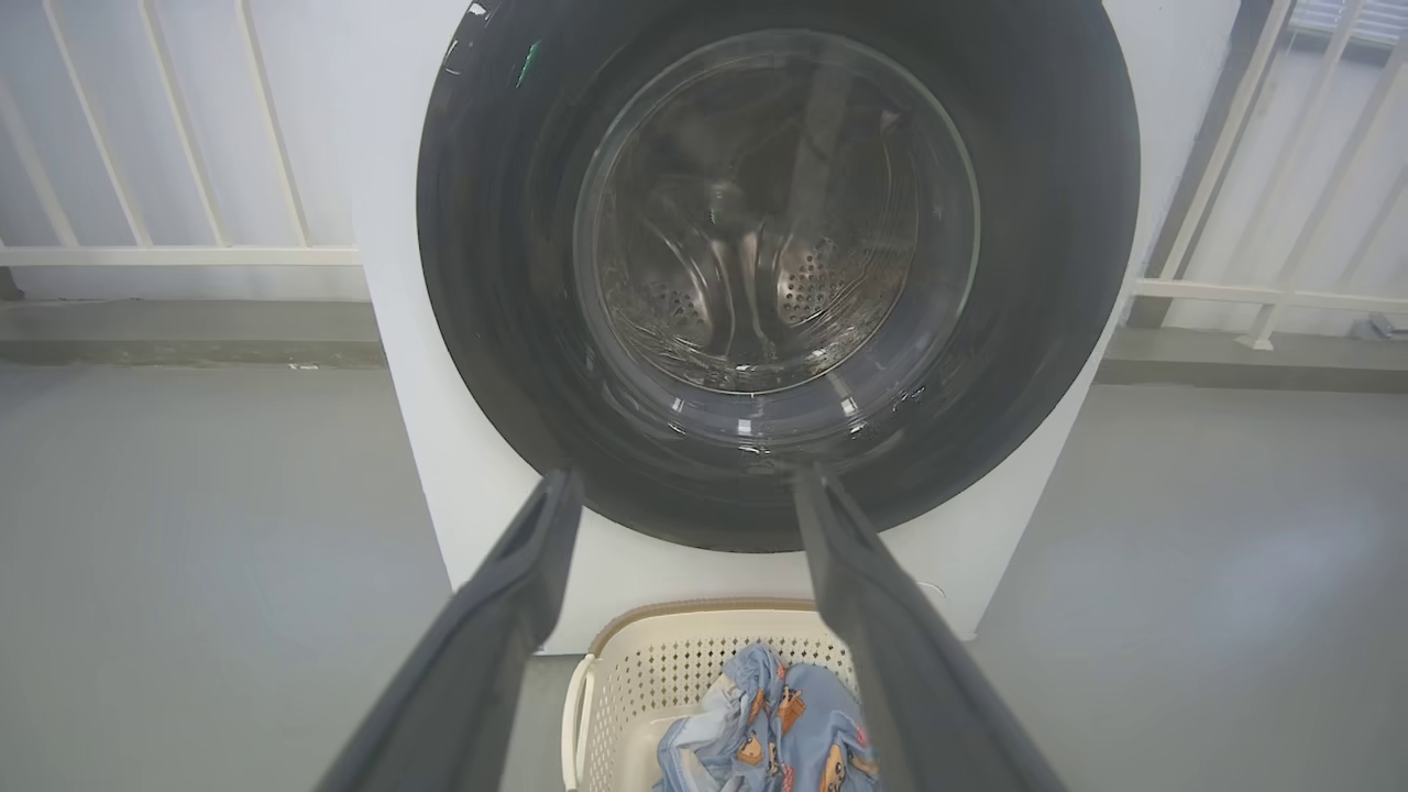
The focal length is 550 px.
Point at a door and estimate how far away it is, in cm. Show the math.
Position in the image: (1055, 219)
Endpoints: (426, 276), (1122, 276)
Size in the image = 1122 - 426 = 696 px
Real size ≈ 47.1 cm
Depth = focal length * real size / size in the image = 550 * 47.1 / 696 = 37.2 cm
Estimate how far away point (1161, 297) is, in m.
1.40
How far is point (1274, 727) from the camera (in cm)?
55.1
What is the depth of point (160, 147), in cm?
101.5
